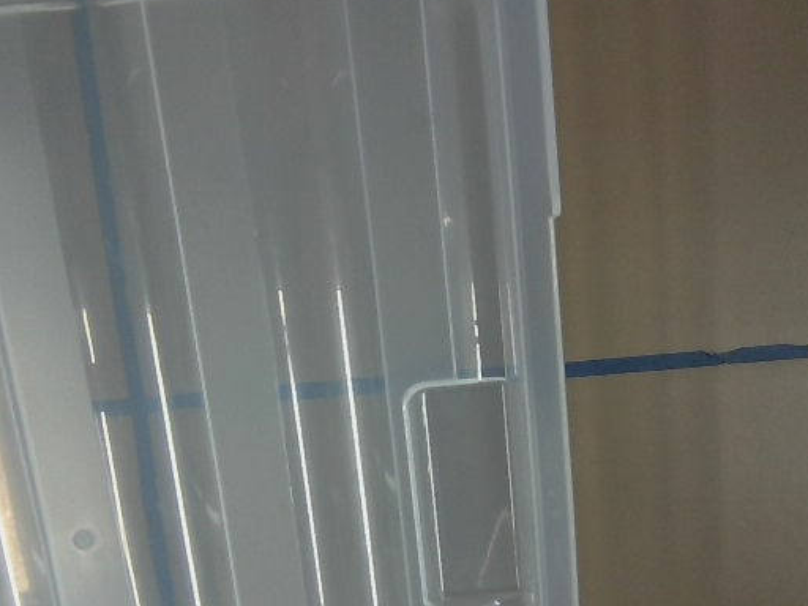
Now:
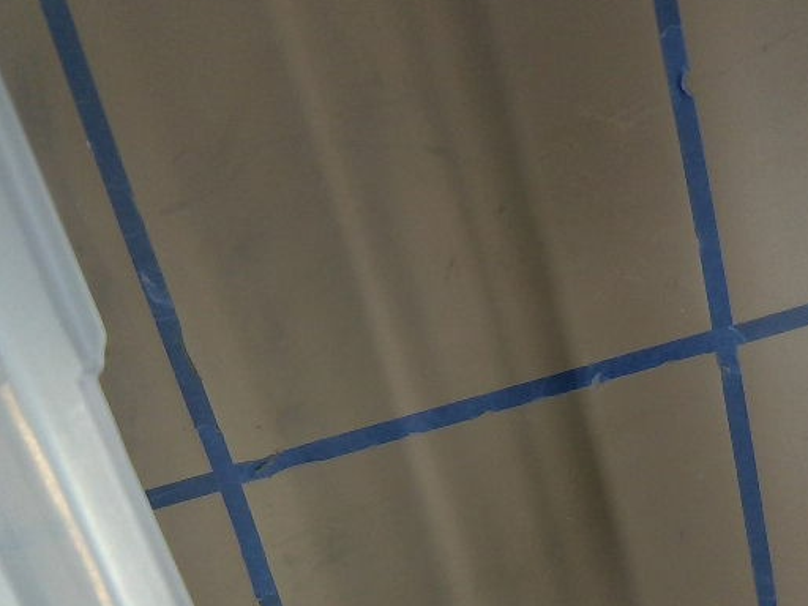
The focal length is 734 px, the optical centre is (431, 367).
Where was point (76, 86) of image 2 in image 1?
[85, 93]
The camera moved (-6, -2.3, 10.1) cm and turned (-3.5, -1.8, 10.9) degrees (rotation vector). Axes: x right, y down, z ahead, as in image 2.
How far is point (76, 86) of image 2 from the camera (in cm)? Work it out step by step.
In image 1: (85, 93)
Lens distortion: small
Corrected for the turn = (85, 93) rotated by (3.5, 1.8, -10.9) degrees = (56, 115)
Disparity in y = 115 − 86 = 29 px
Pixels from centre = 115 − 367 = -252 px
Depth = (focal length × move down − pixels from centre × move ahead) ÷ disparity = (734 × (-2.3) − (-252) × 10.1) ÷ 29 = (-1688.2 − (-2545.2)) ÷ 29 = 857 ÷ 29 = 29.6 cm
